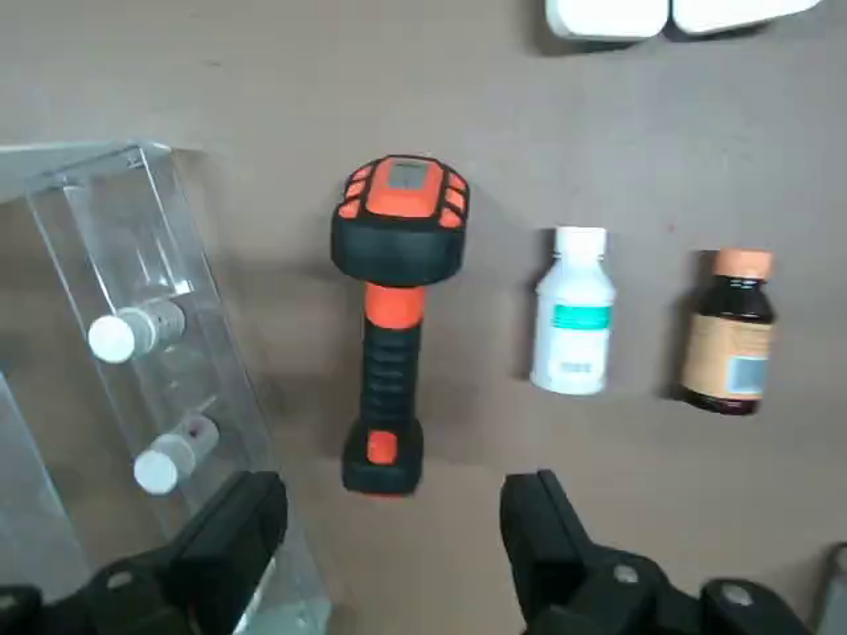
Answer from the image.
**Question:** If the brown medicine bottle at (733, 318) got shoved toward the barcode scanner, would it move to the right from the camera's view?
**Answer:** No

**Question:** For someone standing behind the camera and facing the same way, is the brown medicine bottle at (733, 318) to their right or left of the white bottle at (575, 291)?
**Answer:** Right

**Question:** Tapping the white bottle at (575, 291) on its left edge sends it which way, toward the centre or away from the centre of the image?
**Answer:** Away from the centre

